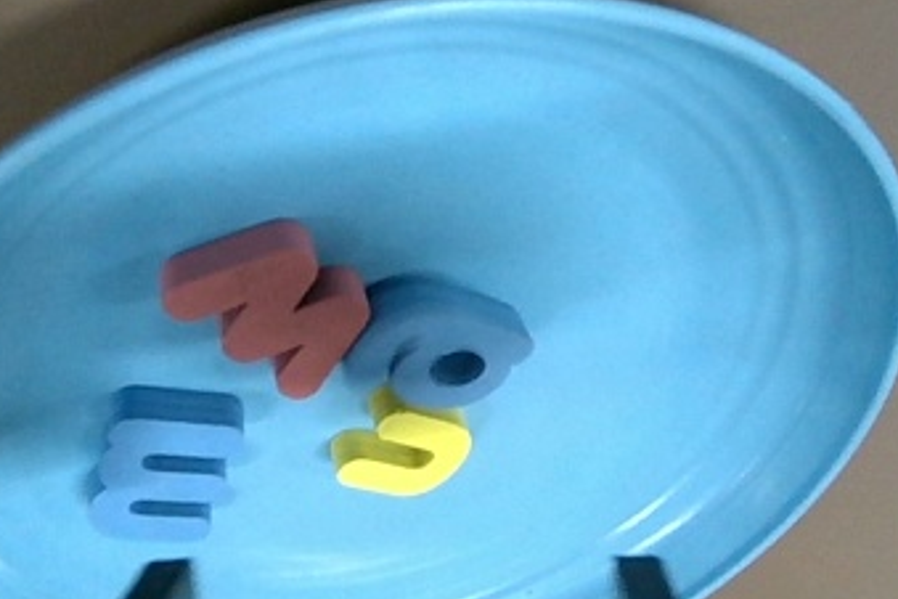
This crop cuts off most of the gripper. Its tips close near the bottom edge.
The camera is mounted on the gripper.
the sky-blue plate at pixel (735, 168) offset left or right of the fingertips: right by 58mm
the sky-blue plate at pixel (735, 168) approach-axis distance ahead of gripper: 28mm
